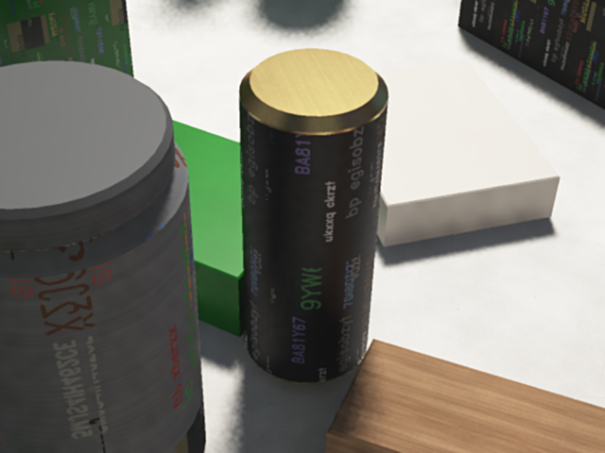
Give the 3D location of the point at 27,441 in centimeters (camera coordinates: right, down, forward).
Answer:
(-8.7, 6.8, 32.0)

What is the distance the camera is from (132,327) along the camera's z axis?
0.301 metres

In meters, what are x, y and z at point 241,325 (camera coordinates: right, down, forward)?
(-0.027, 0.043, 0.437)

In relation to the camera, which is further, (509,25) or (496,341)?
(509,25)

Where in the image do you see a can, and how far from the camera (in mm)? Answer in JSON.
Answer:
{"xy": [310, 209], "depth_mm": 356}

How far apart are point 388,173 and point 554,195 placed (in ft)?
0.275

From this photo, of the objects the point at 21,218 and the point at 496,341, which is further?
the point at 496,341

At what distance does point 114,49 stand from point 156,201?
30.3cm

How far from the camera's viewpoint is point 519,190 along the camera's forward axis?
0.490m

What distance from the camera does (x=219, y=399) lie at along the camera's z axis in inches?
16.28

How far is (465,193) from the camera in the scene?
18.94 inches

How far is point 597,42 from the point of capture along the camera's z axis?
571mm

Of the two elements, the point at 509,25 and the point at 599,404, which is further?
the point at 509,25

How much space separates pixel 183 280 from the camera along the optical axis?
1.040ft

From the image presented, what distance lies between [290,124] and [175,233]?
0.061 m

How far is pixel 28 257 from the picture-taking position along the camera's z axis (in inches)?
10.81

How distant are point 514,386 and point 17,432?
0.599 feet

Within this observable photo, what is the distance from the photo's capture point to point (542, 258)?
48.5 cm
